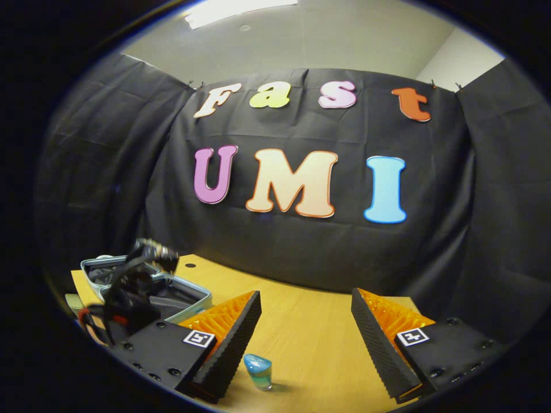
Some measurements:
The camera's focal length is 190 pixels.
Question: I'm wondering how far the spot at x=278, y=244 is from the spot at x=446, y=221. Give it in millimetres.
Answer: around 781 millimetres

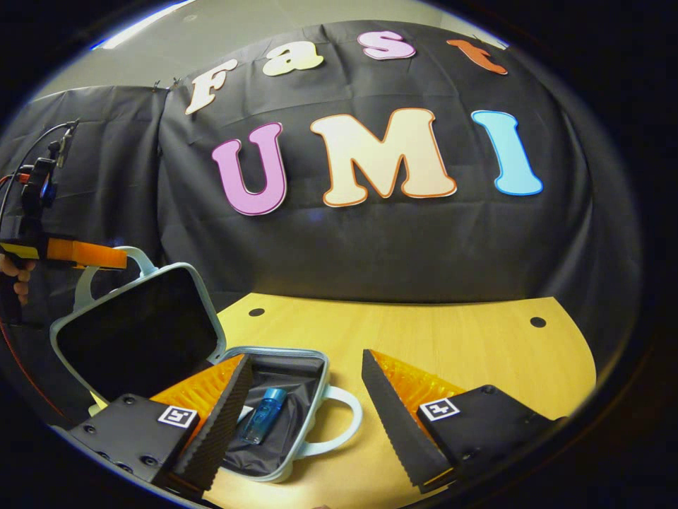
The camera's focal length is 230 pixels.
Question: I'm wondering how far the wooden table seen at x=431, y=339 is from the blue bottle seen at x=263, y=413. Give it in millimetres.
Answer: around 439 millimetres

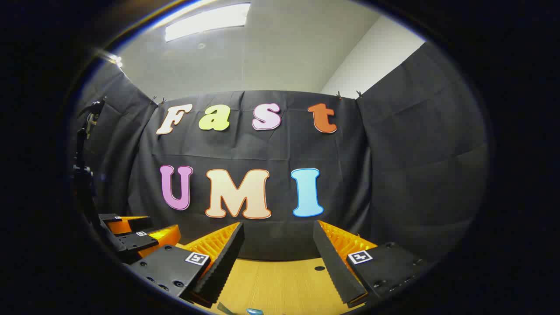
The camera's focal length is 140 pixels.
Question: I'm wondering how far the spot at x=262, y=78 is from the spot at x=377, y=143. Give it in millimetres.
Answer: around 2355 millimetres

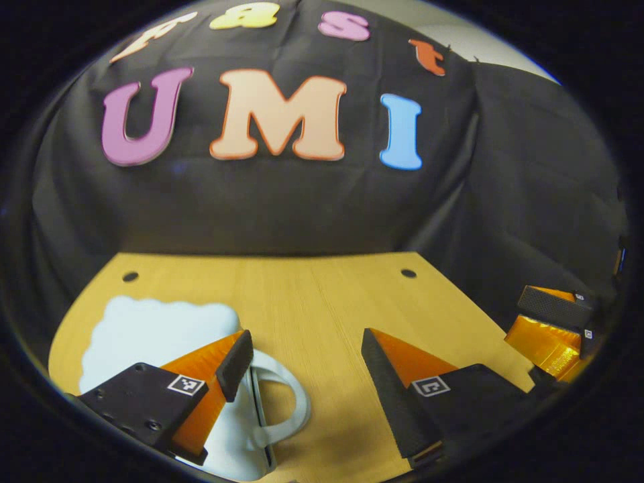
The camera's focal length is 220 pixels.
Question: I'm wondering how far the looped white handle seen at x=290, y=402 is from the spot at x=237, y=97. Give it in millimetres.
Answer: around 684 millimetres

